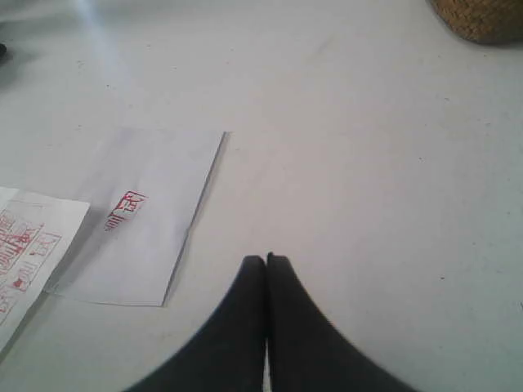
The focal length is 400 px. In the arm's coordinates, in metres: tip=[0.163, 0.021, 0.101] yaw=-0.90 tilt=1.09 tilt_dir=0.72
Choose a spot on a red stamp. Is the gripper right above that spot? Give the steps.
Red stamp: at (131, 201)
Where the gripper would land: (282, 383)
Gap right in the image ≈ -0.105 m
Gap up in the image ≈ 0.124 m
Image right, in the arm's axes = (cos(yaw), sin(yaw)) = (cos(-0.90), sin(-0.90)) = (0.622, -0.783)
Image up, in the arm's axes = (-sin(yaw), cos(yaw)) = (0.783, 0.622)
Move = gap right × image right + gap up × image up = -0.105 × (0.622, -0.783) + 0.124 × (0.783, 0.622) = (0.032, 0.159) m
Target = tip + move = (0.163, 0.021) + (0.032, 0.159) = (0.195, 0.180) m
Length of the move = √(0.032² + 0.159²) = 0.162 m
Lined up (within 0.02 m)? 0.162 ≥ 0.02, so no
